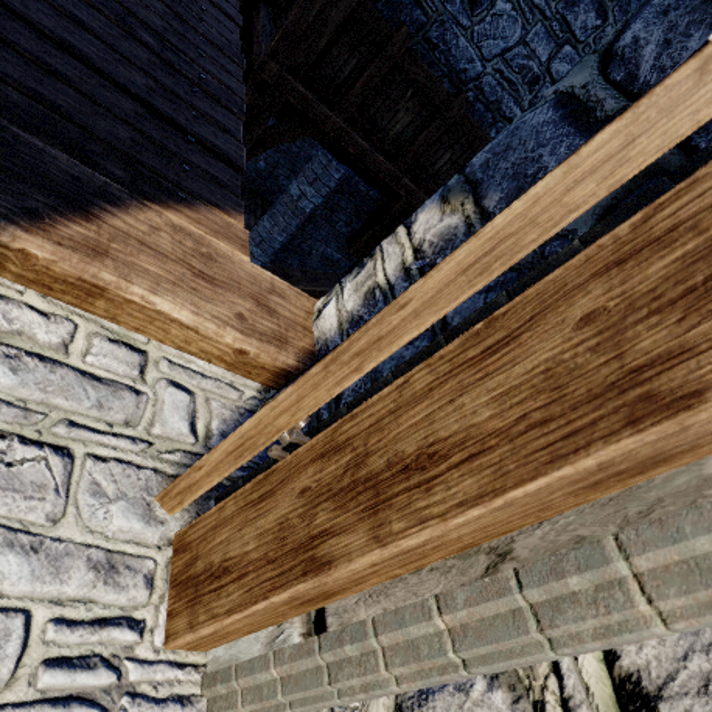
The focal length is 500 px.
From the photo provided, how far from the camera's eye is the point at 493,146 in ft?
6.90

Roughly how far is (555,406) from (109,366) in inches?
63.0

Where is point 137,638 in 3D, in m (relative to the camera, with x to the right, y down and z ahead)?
(-0.64, 0.83, 1.37)

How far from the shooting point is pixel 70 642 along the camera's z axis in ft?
4.09

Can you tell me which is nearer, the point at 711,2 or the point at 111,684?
the point at 111,684

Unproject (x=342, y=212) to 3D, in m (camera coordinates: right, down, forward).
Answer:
(-0.25, -2.44, 8.78)

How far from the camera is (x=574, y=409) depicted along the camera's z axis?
0.80 meters

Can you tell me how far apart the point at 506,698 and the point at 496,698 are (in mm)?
27

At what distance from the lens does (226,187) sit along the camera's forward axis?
2777 millimetres

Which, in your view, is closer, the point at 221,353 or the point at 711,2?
the point at 711,2

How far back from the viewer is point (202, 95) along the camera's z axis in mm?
3196

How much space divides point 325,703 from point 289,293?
1.89 metres

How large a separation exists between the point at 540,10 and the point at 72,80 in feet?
16.8

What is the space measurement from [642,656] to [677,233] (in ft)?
2.89

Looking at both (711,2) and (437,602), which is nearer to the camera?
(437,602)

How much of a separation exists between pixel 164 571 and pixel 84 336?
91 centimetres

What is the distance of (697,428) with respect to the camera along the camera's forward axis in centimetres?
70

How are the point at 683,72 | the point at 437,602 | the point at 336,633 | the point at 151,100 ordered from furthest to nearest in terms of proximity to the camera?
the point at 151,100 → the point at 336,633 → the point at 437,602 → the point at 683,72

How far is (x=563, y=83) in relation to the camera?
195cm

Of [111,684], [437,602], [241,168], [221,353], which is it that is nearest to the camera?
[437,602]

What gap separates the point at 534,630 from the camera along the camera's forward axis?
85 centimetres

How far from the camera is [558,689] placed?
3.74ft

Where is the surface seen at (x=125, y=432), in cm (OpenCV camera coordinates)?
(-82, 28, 171)
